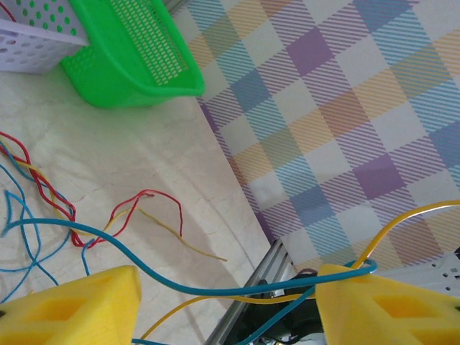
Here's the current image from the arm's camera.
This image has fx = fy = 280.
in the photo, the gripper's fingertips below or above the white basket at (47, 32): below
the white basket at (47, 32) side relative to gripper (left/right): left
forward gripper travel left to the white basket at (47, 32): 24.0 cm
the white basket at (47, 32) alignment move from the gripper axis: 17.6 cm to the left, then 7.6 cm up
